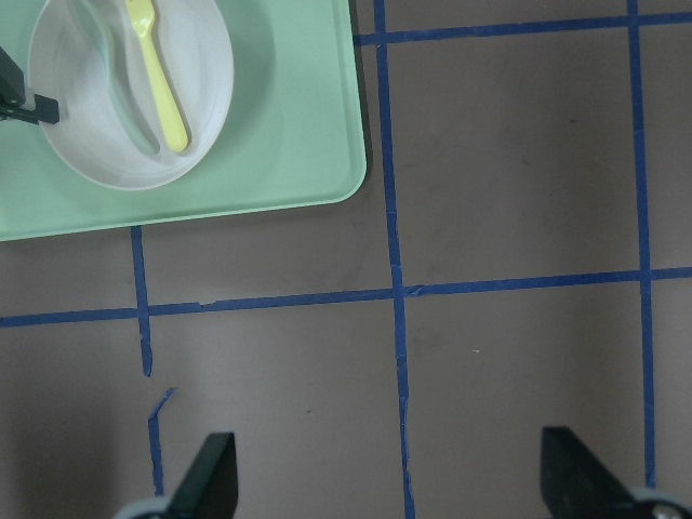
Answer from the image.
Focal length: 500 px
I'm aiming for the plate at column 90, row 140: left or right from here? Left
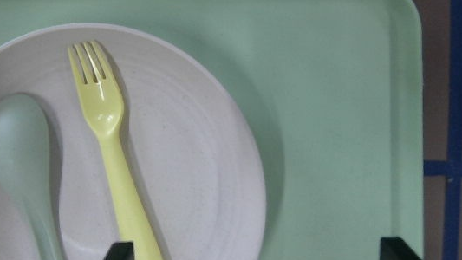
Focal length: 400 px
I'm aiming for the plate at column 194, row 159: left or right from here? Left
